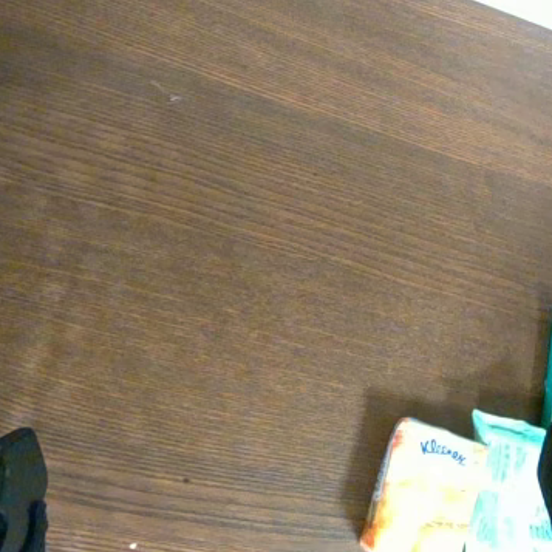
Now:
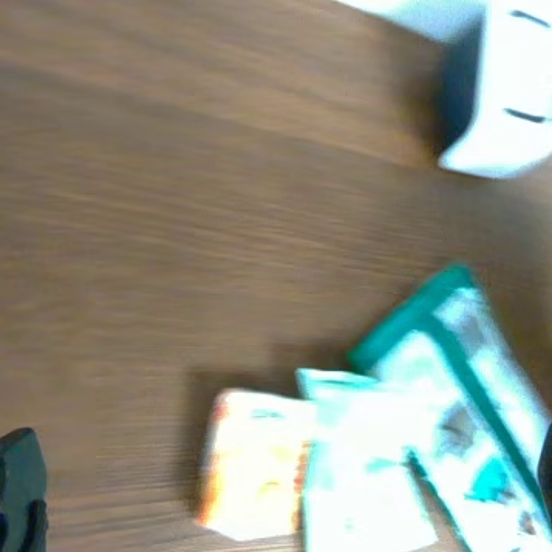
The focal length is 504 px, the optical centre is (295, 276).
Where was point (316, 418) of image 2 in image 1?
[486, 463]
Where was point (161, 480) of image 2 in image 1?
[330, 495]
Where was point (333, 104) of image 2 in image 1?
[536, 137]
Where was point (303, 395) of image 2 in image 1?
[477, 437]
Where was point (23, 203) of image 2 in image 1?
[239, 216]
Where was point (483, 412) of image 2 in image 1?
out of view
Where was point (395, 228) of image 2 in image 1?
out of view
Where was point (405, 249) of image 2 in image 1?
out of view
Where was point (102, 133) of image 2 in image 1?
[311, 157]
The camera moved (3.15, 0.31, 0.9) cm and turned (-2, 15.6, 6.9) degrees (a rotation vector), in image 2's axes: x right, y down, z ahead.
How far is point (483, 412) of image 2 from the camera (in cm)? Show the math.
In image 1: out of view, so can't triangulate
Estimated depth ≈ 38.3 cm
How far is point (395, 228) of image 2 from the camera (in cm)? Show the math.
In image 1: out of view, so can't triangulate
Estimated depth ≈ 40.7 cm
